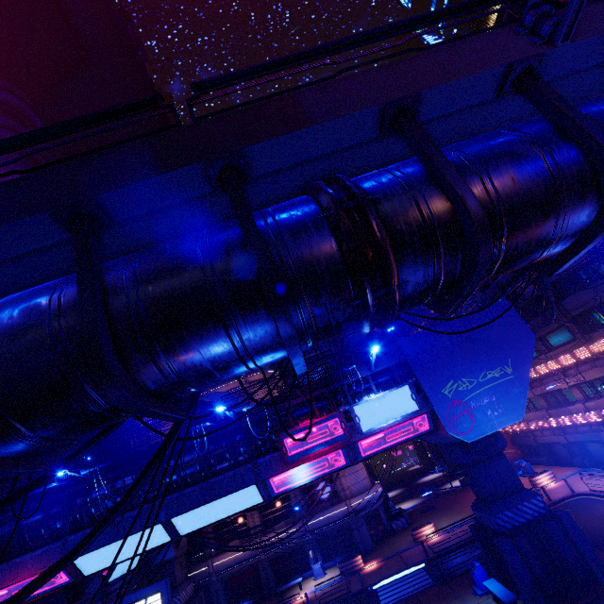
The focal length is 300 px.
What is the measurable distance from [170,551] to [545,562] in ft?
96.1

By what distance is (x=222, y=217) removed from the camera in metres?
3.78

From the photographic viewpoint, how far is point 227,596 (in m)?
29.7

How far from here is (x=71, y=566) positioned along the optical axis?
48.8 ft

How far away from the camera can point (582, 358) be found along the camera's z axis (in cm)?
2423

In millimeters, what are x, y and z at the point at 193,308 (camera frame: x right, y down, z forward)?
(-980, 56, 2740)

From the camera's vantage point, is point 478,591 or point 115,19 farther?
point 115,19

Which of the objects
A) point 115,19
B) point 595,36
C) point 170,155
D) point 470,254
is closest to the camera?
point 470,254

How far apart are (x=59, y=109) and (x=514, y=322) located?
65.7 m

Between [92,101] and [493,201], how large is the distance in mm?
64131

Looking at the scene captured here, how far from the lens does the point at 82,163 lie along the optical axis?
3154 mm

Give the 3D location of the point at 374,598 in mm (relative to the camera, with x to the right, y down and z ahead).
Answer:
(5095, 20946, 21312)

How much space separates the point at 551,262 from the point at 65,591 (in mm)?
27096

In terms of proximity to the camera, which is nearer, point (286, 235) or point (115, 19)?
point (286, 235)

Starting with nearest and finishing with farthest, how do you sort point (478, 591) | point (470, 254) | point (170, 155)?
point (470, 254)
point (170, 155)
point (478, 591)

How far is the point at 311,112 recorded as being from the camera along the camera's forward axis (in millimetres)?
3193

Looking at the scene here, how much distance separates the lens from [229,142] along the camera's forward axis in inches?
122

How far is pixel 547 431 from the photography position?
105ft

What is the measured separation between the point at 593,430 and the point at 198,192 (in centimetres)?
3741

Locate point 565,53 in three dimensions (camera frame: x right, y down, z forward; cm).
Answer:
(299, -282, 343)

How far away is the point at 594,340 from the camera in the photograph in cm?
2316

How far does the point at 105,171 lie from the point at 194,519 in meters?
18.0

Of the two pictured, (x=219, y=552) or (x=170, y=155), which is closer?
(x=170, y=155)
